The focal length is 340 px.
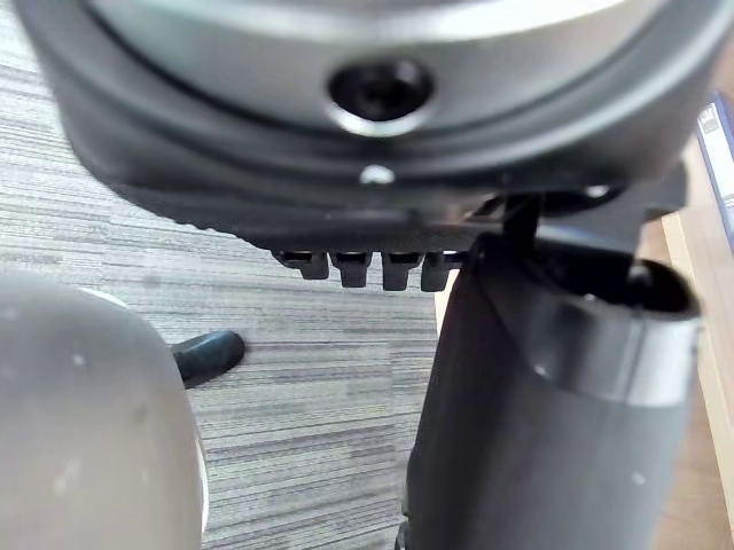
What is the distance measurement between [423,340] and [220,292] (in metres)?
0.392

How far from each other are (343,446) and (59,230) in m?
0.524

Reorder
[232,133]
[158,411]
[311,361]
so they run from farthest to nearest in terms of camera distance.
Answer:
[311,361] > [158,411] > [232,133]

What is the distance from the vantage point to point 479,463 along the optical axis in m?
0.048

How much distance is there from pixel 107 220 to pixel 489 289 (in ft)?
1.960

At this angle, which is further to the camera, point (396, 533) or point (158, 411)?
point (396, 533)

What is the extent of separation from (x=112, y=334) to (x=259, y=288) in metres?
0.417

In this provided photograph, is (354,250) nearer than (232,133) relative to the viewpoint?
No

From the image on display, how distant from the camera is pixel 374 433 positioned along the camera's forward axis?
2.049 feet

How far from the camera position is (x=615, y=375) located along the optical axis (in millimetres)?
39

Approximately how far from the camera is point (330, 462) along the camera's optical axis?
1.902 feet

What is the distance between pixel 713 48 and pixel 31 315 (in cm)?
19.0

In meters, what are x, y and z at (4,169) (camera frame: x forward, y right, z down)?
(0.432, -0.492, -0.166)

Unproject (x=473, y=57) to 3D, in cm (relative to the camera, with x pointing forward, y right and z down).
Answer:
(3.7, 1.0, -2.6)

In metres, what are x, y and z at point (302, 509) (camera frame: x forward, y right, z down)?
(0.548, -0.126, 0.342)

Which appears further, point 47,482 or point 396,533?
point 396,533

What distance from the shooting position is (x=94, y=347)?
0.459 ft

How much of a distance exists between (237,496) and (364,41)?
610 mm

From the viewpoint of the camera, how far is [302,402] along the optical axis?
0.570 meters

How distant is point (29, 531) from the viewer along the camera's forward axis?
0.092m

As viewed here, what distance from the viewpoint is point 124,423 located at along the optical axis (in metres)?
0.136

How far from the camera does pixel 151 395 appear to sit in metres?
0.160

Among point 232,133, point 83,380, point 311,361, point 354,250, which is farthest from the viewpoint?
point 311,361
